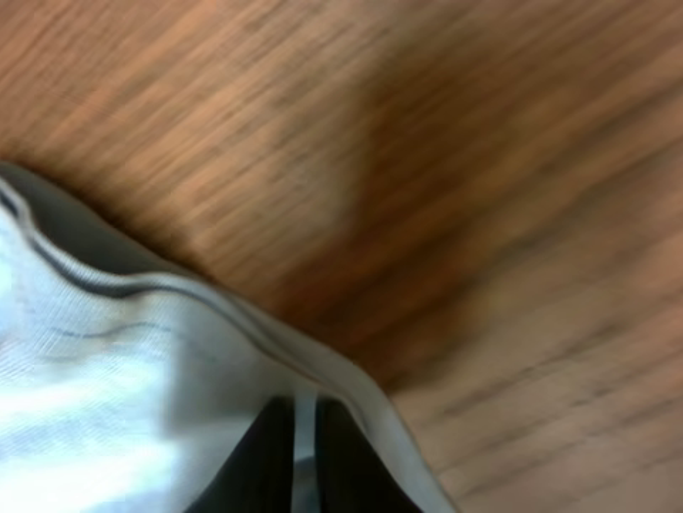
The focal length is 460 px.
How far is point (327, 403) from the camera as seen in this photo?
0.290 ft

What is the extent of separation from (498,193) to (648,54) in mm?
30

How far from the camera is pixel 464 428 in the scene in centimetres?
9.8

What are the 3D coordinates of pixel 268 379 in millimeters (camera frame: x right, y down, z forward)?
(-15, 25, 91)

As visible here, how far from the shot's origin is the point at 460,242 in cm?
8.7

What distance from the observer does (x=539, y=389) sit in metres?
0.094

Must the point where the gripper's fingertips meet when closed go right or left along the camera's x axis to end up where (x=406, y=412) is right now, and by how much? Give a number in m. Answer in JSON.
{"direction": "right", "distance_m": 0.021}

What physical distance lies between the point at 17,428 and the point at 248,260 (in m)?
0.067

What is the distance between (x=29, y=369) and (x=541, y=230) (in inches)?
4.14

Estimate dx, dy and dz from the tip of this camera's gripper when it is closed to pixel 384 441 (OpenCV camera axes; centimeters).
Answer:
(1.7, 0.3, 0.1)

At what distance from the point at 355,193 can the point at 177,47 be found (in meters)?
0.042

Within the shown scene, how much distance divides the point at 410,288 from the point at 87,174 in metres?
0.068

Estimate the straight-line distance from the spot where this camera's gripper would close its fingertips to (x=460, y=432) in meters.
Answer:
0.033

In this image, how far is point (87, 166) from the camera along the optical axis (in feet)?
0.291

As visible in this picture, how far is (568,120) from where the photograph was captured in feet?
0.260

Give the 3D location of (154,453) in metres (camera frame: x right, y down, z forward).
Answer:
(-0.041, 0.043, 0.097)

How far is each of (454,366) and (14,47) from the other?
106 millimetres

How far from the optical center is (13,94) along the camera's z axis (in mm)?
86

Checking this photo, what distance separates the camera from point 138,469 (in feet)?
0.325

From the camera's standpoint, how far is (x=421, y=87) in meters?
0.080

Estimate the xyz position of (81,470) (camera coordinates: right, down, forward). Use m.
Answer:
(-0.060, 0.049, 0.101)
